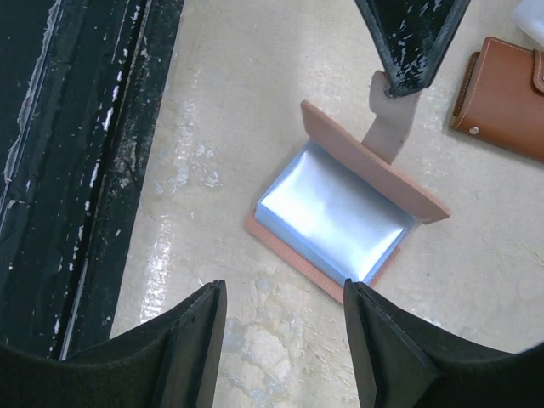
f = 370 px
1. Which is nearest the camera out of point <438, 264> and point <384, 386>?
point <384, 386>
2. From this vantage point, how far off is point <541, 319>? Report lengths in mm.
261
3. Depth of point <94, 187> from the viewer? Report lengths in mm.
290
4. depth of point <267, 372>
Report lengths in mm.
264
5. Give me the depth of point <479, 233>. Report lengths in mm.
273
